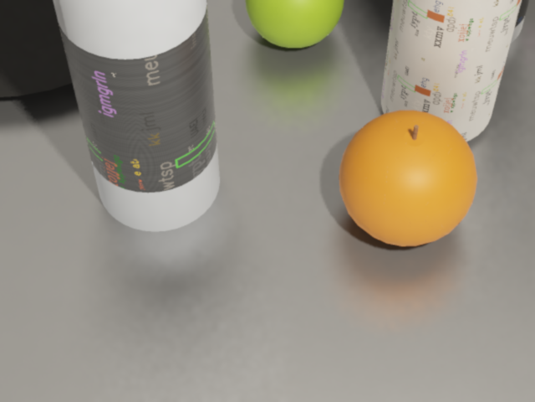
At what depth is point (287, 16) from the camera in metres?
0.663

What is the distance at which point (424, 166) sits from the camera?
21.97 inches

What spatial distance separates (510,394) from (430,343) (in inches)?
1.99

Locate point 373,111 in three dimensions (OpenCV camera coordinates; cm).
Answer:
(7.0, -5.9, 67.3)

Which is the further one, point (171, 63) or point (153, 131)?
point (153, 131)

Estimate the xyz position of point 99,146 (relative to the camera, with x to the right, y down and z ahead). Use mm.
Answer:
(-93, -30, 567)

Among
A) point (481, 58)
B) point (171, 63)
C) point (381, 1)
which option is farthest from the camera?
point (381, 1)

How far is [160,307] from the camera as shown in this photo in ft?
1.930

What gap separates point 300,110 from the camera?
2.212ft

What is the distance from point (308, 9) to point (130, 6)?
0.215 m

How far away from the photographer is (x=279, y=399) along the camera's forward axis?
55.5cm

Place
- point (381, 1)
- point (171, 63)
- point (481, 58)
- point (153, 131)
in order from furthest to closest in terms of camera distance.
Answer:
point (381, 1)
point (481, 58)
point (153, 131)
point (171, 63)

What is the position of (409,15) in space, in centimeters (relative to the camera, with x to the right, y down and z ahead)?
(8.0, -10.4, 57.7)

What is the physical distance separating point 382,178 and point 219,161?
0.130m

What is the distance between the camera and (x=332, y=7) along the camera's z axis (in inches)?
26.39

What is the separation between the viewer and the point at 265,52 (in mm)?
705

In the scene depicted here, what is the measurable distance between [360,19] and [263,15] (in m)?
0.086

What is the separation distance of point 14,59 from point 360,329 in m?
0.303

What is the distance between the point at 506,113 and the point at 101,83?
11.29 inches

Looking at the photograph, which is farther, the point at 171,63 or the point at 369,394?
the point at 369,394

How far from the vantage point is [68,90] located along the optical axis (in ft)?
2.248

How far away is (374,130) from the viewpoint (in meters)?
0.577
